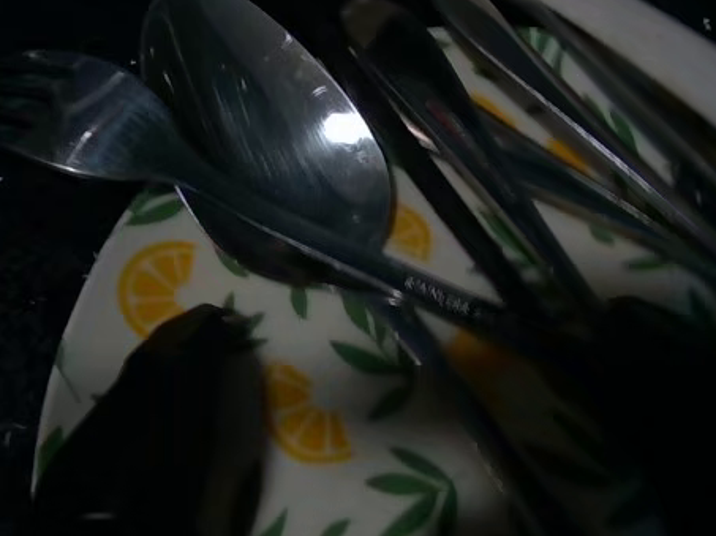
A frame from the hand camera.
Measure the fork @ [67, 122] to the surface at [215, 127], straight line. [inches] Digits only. 1
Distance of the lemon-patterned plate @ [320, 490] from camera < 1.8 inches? No.
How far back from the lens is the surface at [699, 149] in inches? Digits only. 5
